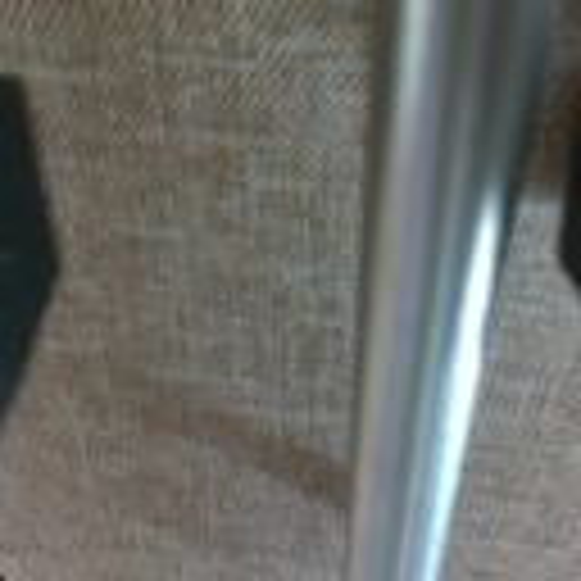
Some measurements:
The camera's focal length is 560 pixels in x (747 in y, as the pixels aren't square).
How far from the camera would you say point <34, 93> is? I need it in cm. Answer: Point <34, 93> sits about 7.9 centimeters away.
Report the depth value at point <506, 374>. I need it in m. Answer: 0.097 meters, roughly.
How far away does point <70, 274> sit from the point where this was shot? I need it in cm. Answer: 9.6 centimeters.
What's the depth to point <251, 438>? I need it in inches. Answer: Close to 4.4 inches.
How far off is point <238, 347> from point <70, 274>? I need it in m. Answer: Estimated: 0.030 meters.
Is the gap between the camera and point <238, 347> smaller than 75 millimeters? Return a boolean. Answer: false
